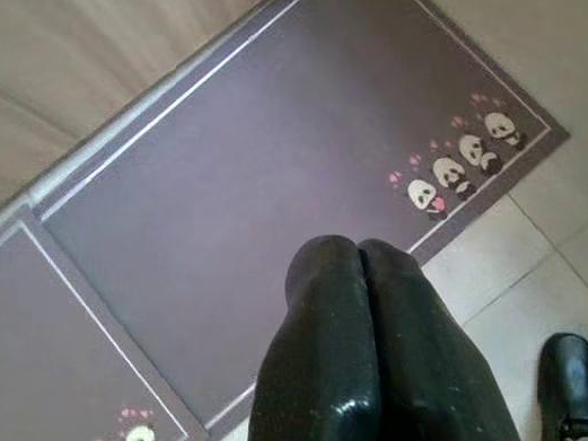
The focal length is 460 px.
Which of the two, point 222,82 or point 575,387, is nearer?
point 575,387

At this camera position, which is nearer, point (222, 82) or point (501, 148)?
point (501, 148)

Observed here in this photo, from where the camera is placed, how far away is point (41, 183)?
72.5 centimetres

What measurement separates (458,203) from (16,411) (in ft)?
2.29

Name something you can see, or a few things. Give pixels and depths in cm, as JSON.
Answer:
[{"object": "mat", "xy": [299, 177], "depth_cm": 67.5}]

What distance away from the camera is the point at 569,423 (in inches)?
21.27

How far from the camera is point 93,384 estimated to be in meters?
0.67

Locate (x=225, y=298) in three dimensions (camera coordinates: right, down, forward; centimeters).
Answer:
(-9.8, 11.2, 66.6)

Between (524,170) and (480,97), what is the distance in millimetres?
124

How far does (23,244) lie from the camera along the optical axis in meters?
0.71

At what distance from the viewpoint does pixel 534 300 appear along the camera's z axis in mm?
608

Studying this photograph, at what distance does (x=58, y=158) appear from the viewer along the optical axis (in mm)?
707

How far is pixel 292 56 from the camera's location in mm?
704

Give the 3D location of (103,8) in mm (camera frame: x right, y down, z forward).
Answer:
(-207, -231, 520)

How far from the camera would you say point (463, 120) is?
2.146ft

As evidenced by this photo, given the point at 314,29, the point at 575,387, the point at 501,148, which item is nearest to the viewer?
the point at 575,387

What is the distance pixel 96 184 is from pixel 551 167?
667mm

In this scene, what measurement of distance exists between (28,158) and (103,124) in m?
0.11
